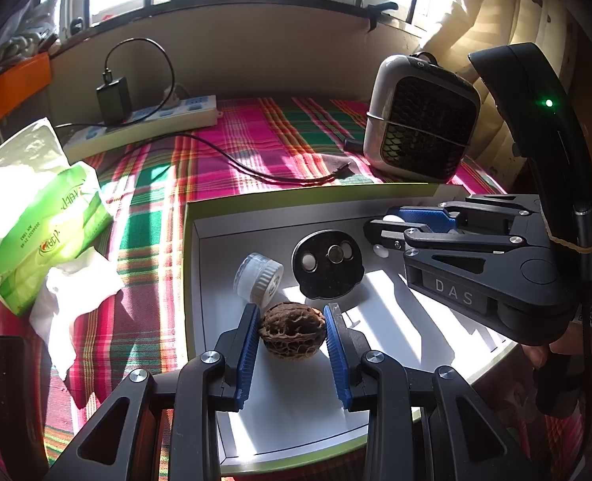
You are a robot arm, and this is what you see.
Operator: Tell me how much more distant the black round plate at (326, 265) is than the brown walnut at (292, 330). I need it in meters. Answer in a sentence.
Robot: Taking the brown walnut at (292, 330) as the reference, the black round plate at (326, 265) is farther away by 0.042m.
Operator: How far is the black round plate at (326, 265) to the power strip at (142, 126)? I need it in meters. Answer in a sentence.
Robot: The black round plate at (326, 265) and the power strip at (142, 126) sit about 0.300m from each other.
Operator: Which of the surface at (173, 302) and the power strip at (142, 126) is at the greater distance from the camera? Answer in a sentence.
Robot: Measured from the camera, the farther of the surface at (173, 302) and the power strip at (142, 126) is the power strip at (142, 126).
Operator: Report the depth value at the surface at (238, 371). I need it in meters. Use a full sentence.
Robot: The camera's distance to the surface at (238, 371) comes out to 0.070m.
